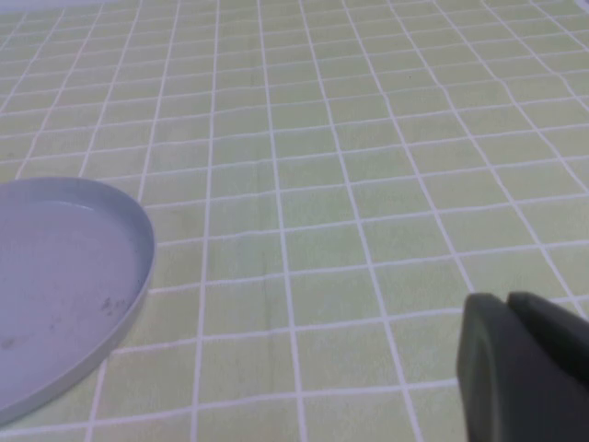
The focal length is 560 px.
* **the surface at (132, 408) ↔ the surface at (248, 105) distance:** 0.285 meters
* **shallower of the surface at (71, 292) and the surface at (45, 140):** the surface at (71, 292)
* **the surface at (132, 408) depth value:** 0.268 meters
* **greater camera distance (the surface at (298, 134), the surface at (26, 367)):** the surface at (298, 134)
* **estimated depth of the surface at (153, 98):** 0.494 meters
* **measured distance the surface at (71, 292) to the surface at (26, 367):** 0.051 meters
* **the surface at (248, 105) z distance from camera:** 0.475 meters
